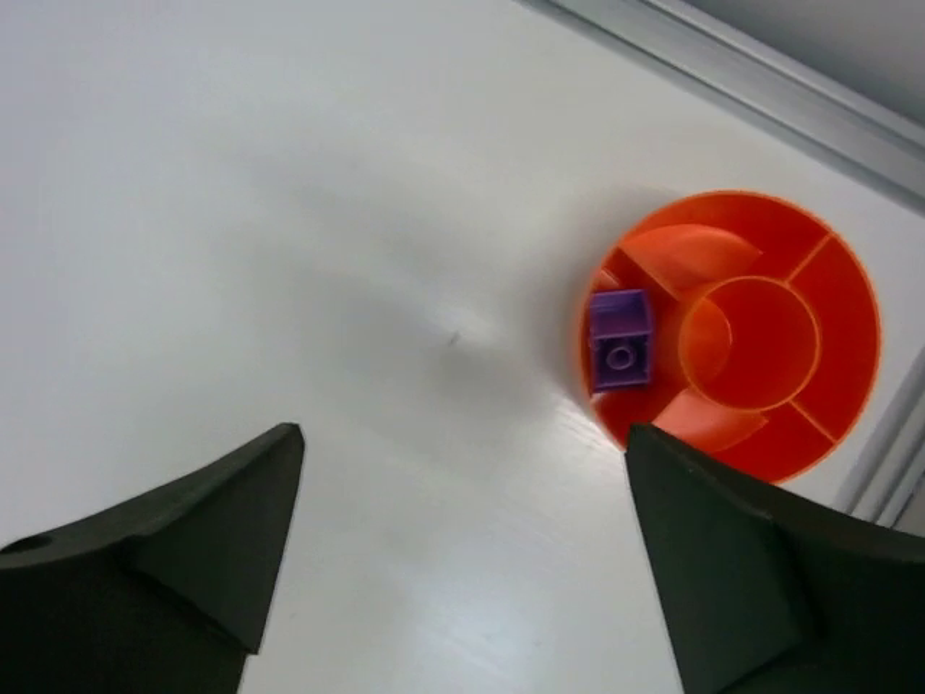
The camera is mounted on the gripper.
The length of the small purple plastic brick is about five centimetres.
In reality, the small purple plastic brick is three centimetres wide.
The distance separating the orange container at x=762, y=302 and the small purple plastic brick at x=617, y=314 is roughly seven centimetres.
